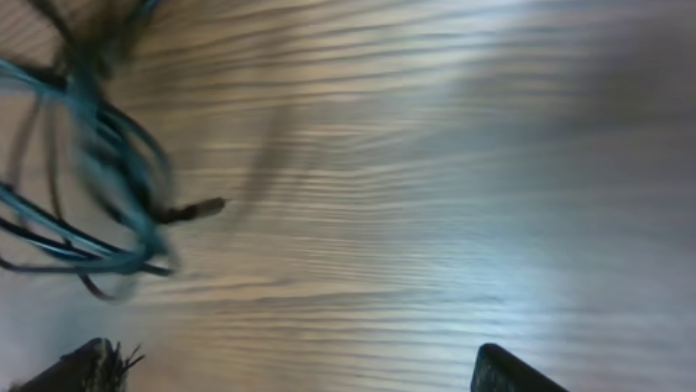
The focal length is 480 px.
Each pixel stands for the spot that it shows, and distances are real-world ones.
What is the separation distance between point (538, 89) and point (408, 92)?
0.055 meters

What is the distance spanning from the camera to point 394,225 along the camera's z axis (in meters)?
0.257

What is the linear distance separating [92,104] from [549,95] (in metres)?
0.284

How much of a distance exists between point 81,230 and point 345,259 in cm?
24.8

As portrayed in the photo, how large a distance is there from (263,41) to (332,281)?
14.5 centimetres

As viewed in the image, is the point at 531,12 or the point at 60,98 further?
the point at 60,98

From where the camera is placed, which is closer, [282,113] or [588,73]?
[588,73]

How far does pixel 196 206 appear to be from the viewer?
0.313 metres

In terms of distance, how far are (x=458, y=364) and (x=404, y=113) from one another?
149mm

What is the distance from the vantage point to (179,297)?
362 mm

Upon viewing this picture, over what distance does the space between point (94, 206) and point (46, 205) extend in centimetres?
6.7

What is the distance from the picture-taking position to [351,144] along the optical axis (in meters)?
0.248

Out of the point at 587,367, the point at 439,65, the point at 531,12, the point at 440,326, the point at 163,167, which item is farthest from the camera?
the point at 163,167

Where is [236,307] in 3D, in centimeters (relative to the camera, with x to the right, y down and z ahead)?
(-8.1, 8.1, 33.9)

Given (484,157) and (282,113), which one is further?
(282,113)

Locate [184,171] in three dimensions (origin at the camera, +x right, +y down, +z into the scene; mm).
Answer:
(-108, -16, 304)

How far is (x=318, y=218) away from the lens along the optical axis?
276mm

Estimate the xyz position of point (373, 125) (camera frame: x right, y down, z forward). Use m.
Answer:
(0.012, -0.035, 0.238)

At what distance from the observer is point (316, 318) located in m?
0.309

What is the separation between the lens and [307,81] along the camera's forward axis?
242mm

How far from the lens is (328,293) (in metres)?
0.296

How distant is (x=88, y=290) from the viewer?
0.415 m

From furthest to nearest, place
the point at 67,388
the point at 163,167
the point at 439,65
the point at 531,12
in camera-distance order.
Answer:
the point at 163,167 → the point at 439,65 → the point at 531,12 → the point at 67,388
